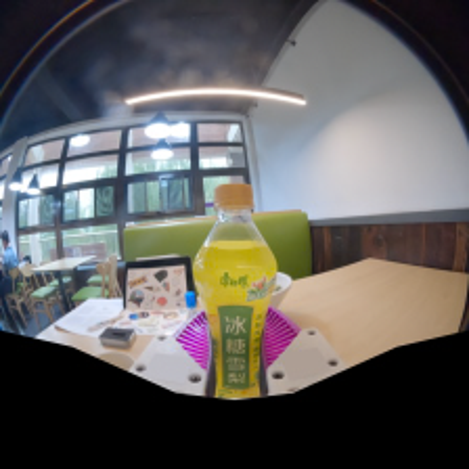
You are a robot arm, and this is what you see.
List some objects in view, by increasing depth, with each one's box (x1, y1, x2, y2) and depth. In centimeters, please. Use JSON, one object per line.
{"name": "small grey box", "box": [98, 327, 136, 348], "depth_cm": 28.2}
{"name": "white bowl", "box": [270, 272, 293, 308], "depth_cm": 35.6}
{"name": "blue bottle cap", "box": [184, 291, 197, 308], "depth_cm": 42.1}
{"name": "linear ceiling light", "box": [126, 88, 306, 105], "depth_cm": 89.5}
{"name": "green bench seat", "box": [124, 211, 312, 278], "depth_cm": 126.8}

